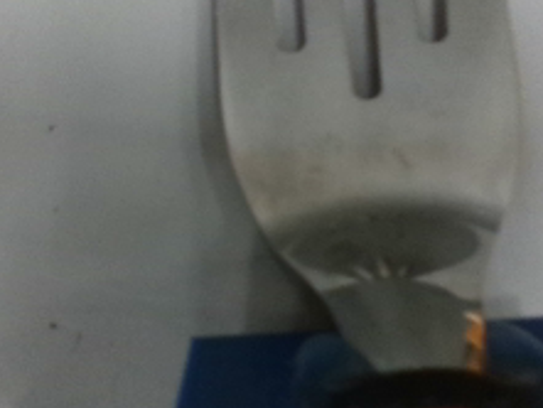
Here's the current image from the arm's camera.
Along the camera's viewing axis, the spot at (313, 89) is 0.10 meters out.
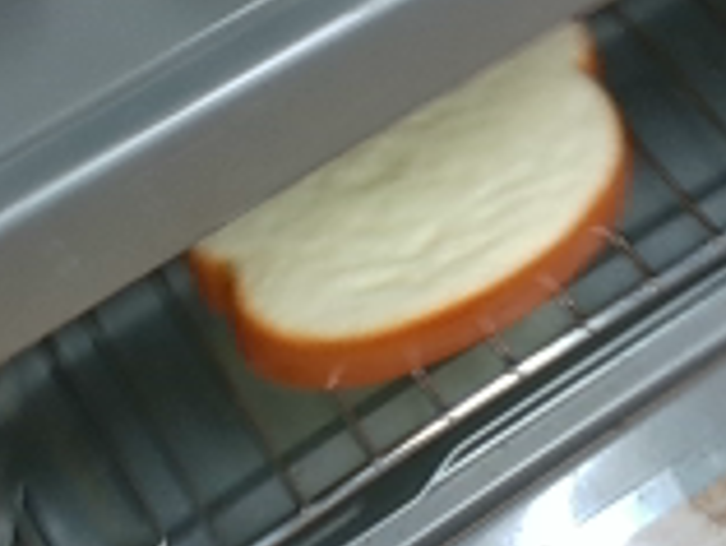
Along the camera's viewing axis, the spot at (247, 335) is 0.30 meters out.
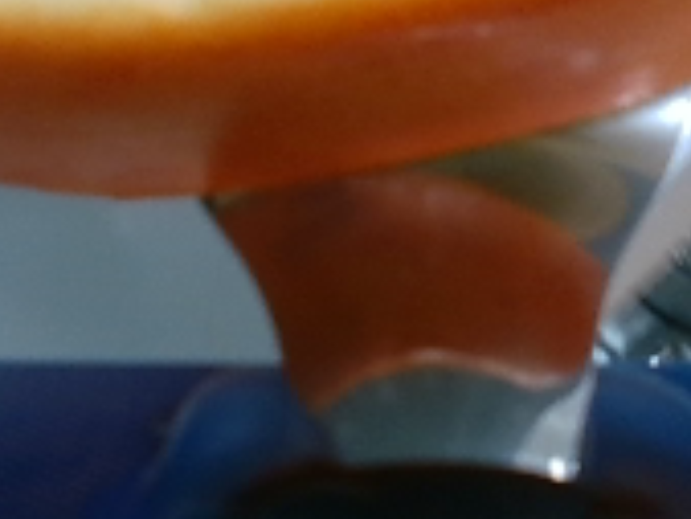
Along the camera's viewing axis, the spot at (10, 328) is 0.19 meters out.
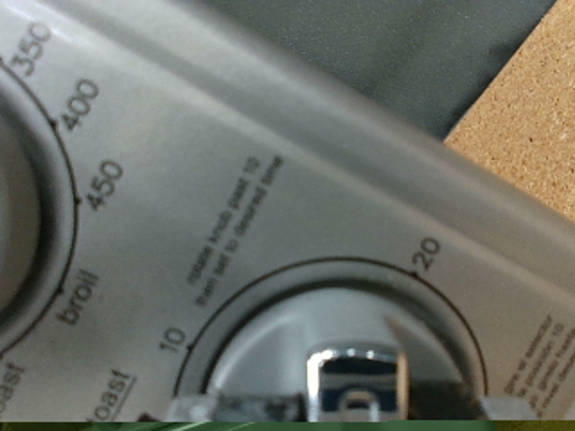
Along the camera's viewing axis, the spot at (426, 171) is 0.07 meters out.
